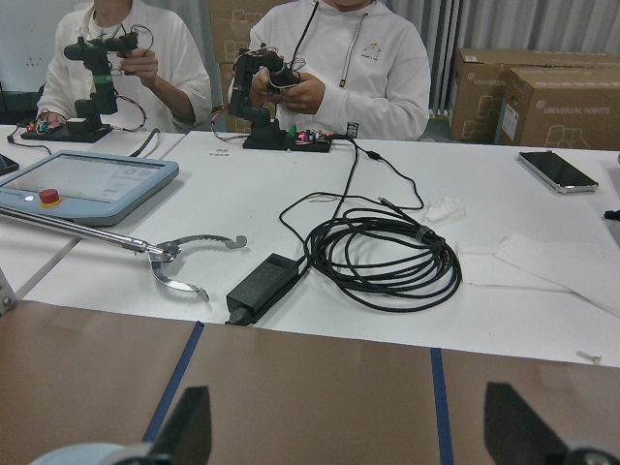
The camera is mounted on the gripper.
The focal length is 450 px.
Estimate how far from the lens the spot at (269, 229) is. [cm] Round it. Estimated at 74 cm.
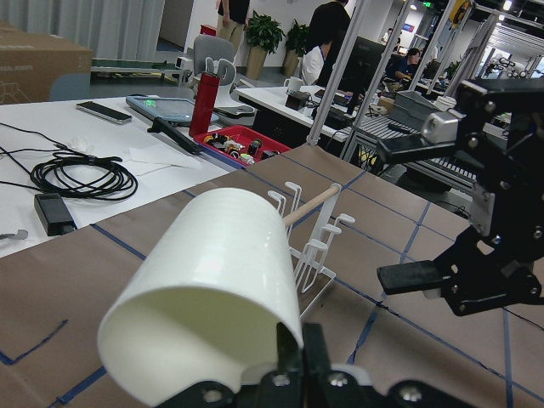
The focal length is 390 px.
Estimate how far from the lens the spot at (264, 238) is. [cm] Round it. Estimated at 15 cm.
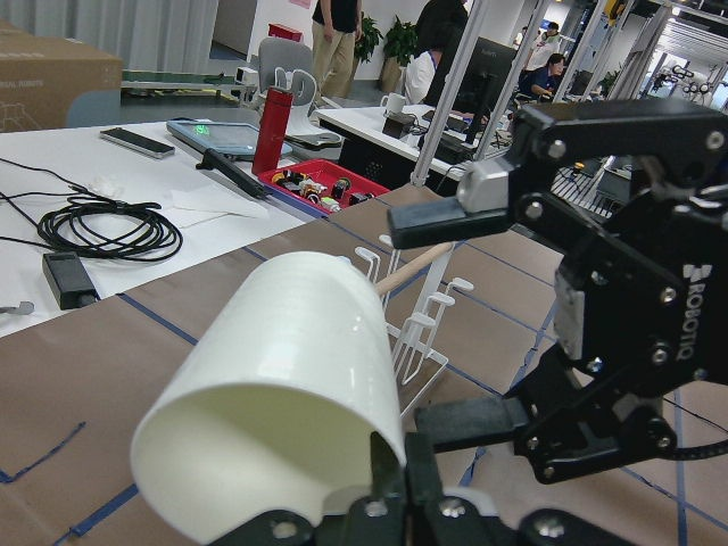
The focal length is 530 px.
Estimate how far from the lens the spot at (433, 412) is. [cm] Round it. Estimated at 22 cm.
